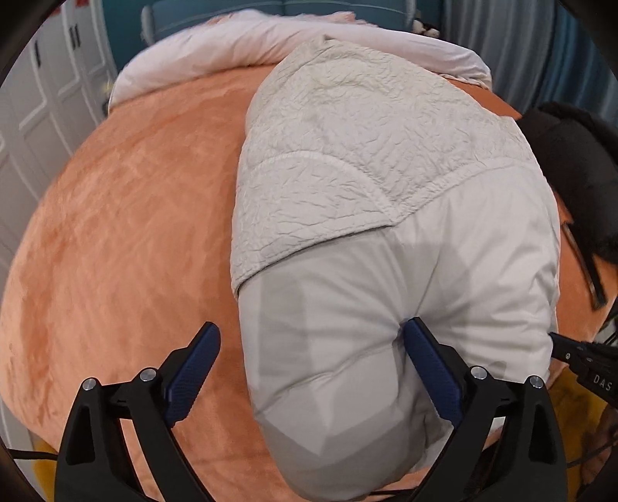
Query: So which is further, the spot at pixel (161, 295) or the pale grey padded jacket at (386, 239)?
Result: spot at pixel (161, 295)
Query: Could you work out the distance between the spot at pixel (418, 363) and the orange bed cover at (116, 239)? I need it in cm. A rough figure will do. Leave out the unit.
Result: 33
Query: What is the true 3D distance from the pale grey padded jacket at (386, 239) to the spot at pixel (391, 385)? I need it in cm. A rough figure will do. Leave out the unit.
Result: 7
Query: Let me know the depth of the orange bed cover at (116, 239). I need it in cm. A rough figure will do. Leave out the unit.
Result: 23
Query: Depth estimate for the spot at pixel (134, 285), please. I need it in cm. A rough figure will do. Leave out the unit.
Result: 20
Query: Checking: how far is the spot at pixel (223, 408) from my camera right now? I need it in cm. A rough figure will do. Leave out the unit.
Result: 14
Query: In this picture, how far from the camera is the spot at pixel (418, 363)? I need it in cm. A rough figure will do. Leave out the unit.
Result: 9
Query: Based on this photo, what's the distance between the spot at pixel (223, 408) and the spot at pixel (161, 295)? I need it in cm. A rough figure will do. Leave out the unit.
Result: 12
